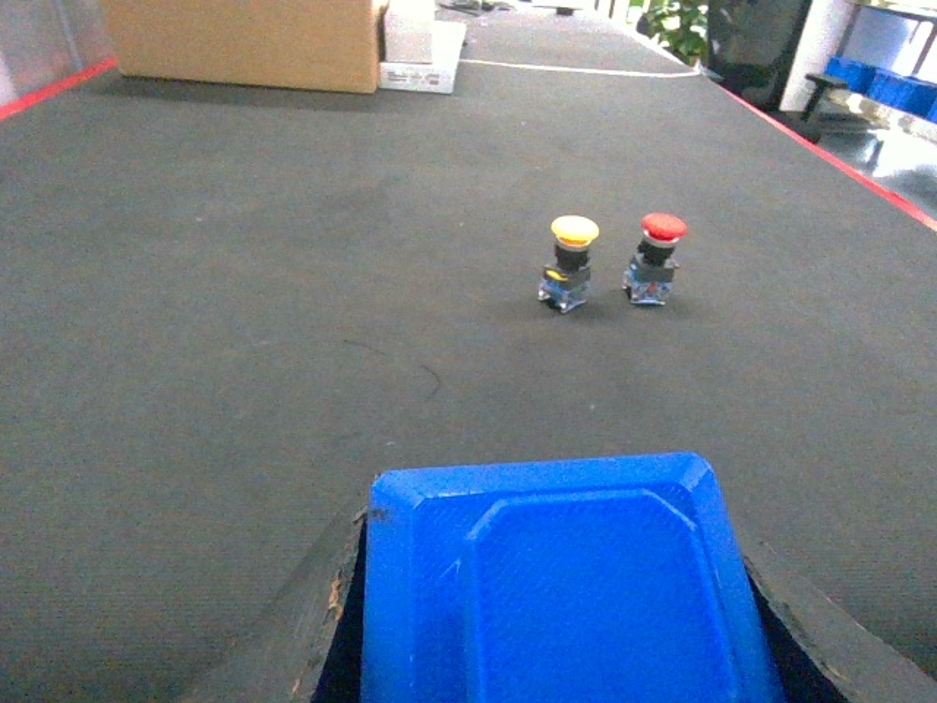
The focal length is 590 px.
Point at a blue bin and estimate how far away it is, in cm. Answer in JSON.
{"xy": [545, 582], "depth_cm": 6.9}
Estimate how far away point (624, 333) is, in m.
0.518
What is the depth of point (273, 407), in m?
0.417
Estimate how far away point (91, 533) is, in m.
0.331
